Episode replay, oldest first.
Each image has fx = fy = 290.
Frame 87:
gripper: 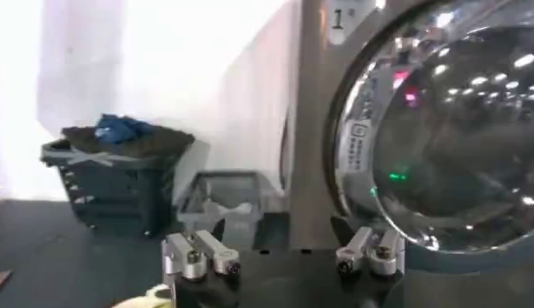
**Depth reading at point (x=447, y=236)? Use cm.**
65.2 centimetres.

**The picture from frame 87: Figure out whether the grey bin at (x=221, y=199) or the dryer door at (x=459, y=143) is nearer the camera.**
The dryer door.

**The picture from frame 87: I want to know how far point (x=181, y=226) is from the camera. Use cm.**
121.9 centimetres.

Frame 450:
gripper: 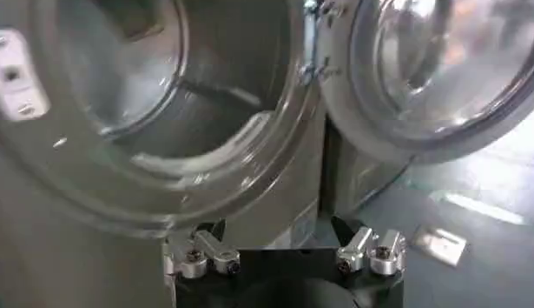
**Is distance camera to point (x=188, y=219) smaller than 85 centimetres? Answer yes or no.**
Yes.

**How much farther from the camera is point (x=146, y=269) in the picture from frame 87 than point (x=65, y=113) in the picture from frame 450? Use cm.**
65.6 centimetres.

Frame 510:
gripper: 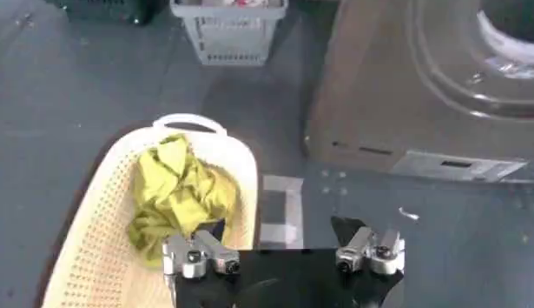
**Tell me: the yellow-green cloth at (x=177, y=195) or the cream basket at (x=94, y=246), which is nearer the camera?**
The cream basket.

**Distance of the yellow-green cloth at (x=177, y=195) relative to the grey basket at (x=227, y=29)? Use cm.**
45.9 centimetres.

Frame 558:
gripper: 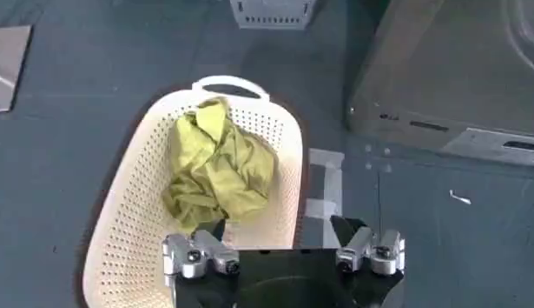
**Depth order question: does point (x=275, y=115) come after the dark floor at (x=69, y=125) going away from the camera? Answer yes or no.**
No.

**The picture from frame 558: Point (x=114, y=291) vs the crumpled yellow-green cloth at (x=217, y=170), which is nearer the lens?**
Point (x=114, y=291).

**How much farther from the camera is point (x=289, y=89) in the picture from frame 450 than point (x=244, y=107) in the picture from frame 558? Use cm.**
15.4 centimetres.

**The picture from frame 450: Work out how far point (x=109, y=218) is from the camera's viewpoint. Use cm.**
38.8 centimetres.

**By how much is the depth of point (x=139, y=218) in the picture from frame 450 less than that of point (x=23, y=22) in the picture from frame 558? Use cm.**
43.3 centimetres.

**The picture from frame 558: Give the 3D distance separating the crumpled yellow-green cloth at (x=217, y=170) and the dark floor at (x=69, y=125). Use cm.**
45.4 centimetres.

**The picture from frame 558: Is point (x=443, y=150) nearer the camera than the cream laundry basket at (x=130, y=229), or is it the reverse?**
The cream laundry basket at (x=130, y=229).

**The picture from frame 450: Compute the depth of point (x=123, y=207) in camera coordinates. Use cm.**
40.2 centimetres.

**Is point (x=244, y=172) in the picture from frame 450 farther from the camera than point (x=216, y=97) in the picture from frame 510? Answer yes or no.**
No.

